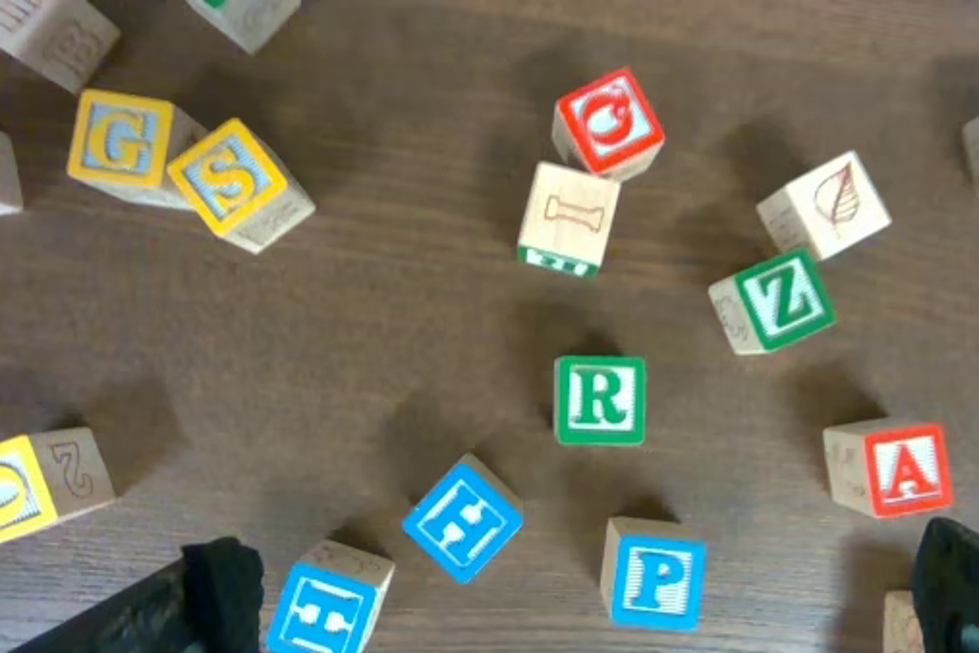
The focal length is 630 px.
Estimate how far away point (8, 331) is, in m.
0.234
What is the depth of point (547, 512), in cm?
24.5
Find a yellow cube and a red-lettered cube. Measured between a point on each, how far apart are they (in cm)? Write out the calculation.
Yellow cube: at (136, 132), depth ≈ 21.1 cm
Red-lettered cube: at (887, 460), depth ≈ 22.3 cm
Gap in the image plane ≈ 28.5 cm
Depth gap = 22.3 − 21.1 = 1.2 cm
Straight-line distance = √(gap in the image plane² + depth gap²) = √(28.5² + 1.2²) = 28.5 cm
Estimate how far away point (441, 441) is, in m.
0.243
